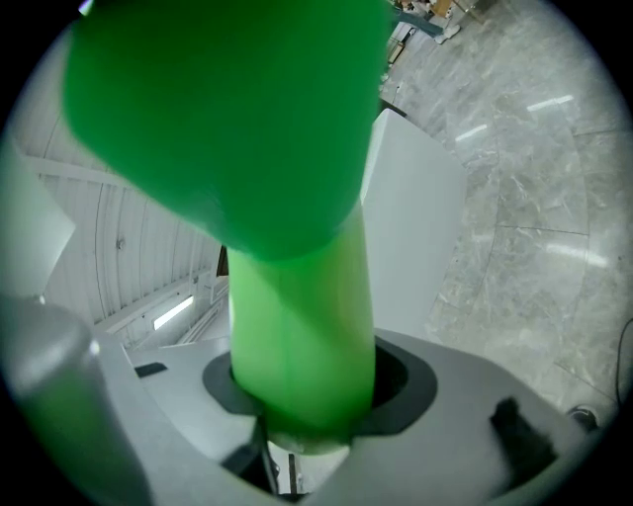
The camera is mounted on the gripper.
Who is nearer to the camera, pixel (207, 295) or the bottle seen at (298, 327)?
the bottle seen at (298, 327)
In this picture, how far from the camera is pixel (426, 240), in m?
0.59m
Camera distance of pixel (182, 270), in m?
2.54m
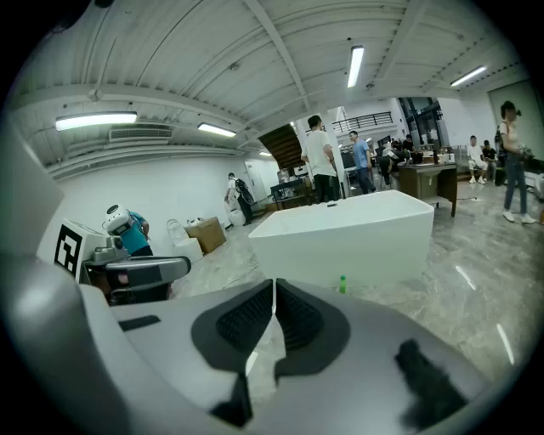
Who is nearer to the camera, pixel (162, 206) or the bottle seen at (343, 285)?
the bottle seen at (343, 285)
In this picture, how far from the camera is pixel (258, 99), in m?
2.35m
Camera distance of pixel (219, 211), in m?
4.07m
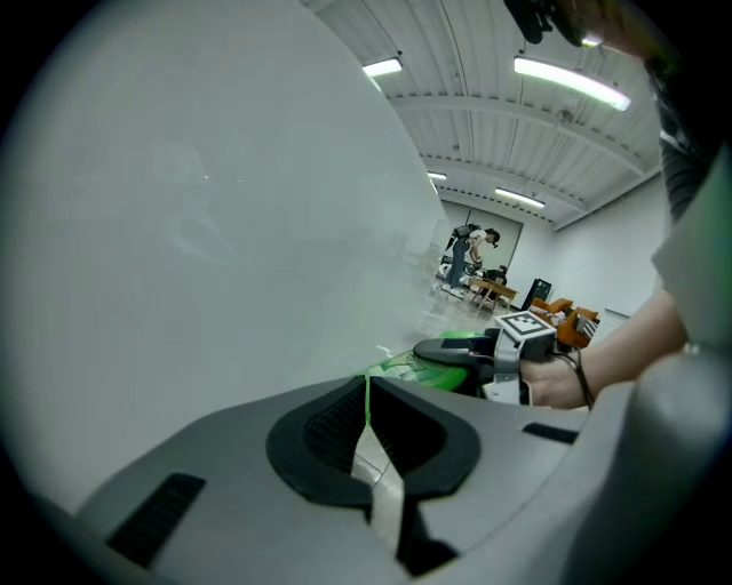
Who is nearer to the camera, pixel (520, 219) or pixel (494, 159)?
pixel (494, 159)
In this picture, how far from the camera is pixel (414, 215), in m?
0.35m
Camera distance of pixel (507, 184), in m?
3.06m
